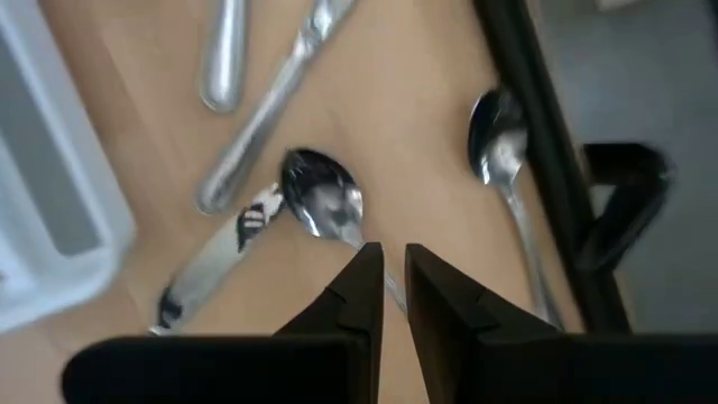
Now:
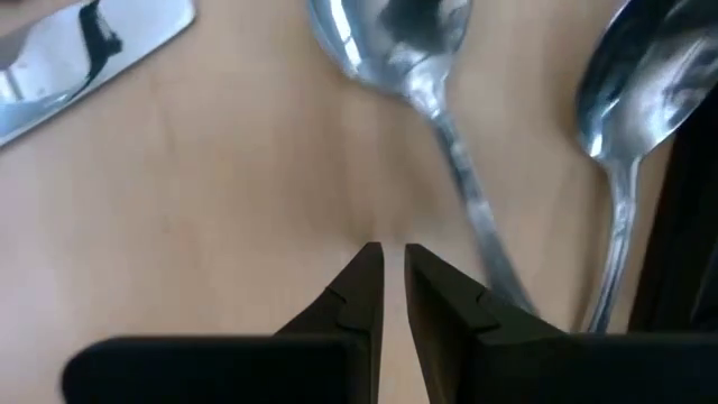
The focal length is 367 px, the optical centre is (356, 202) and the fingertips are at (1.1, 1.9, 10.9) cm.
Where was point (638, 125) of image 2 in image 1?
[503, 163]
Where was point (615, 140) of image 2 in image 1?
[495, 174]
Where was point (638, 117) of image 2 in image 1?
[501, 159]
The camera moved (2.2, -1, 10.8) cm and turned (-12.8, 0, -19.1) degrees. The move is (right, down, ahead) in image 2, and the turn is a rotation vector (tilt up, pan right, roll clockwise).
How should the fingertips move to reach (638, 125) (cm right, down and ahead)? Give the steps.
In image 1: (503, 163)
Lens distortion: small
Without the rotation = (503, 163) rotated by (12.8, 0, 19.1) degrees = (527, 132)
Disparity in x = 527 - 638 = -111 px
Pixels from centre = 527 - 356 = 171 px
Depth = (focal length * move right - pixels from centre * move ahead) / disparity = (367 * 2.2 - 171 * 10.8) / (-111) = (807.4 - 1846.8) / (-111) = -1039.4 / (-111) = 9.4 cm
Right of the camera = (x - centre x) * depth / focal length = (638 - 356) * 9.4 / 367 = 7.2 cm
Down from the camera = (y - centre y) * depth / focal length = (125 - 202) * 9.4 / 367 = -2.0 cm
From the fingertips = (right, down, depth) - fingertips = (7.2, -2.0, 9.4) - (1.1, 1.9, 10.9) = (6.1, -3.9, -1.5) cm
Between the fingers? no
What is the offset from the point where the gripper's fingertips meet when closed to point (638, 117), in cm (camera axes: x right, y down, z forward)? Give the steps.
In image 1: (501, 159)
Lens distortion: small
Without the rotation = (501, 159) rotated by (12.8, 0, 19.1) degrees = (527, 127)
Disparity in x = 527 - 638 = -111 px
Pixels from centre = 527 - 356 = 171 px
Depth = (focal length * move right - pixels from centre * move ahead) / disparity = (367 * 2.2 - 171 * 10.8) / (-111) = (807.4 - 1846.8) / (-111) = -1039.4 / (-111) = 9.4 cm
Right of the camera = (x - centre x) * depth / focal length = (638 - 356) * 9.4 / 367 = 7.2 cm
Down from the camera = (y - centre y) * depth / focal length = (117 - 202) * 9.4 / 367 = -2.2 cm
From the fingertips = (right, down, depth) - fingertips = (7.2, -2.2, 9.4) - (1.1, 1.9, 10.9) = (6.1, -4.1, -1.5) cm
Between the fingers? no
